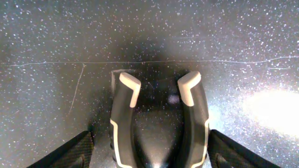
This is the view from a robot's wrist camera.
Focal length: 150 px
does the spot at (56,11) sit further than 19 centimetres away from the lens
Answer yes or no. No
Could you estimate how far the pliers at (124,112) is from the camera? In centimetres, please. 8 centimetres
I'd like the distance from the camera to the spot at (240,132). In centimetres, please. 10 centimetres
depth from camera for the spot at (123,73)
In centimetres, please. 9 centimetres
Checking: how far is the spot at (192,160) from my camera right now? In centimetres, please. 9 centimetres
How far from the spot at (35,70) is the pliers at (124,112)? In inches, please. 2 inches
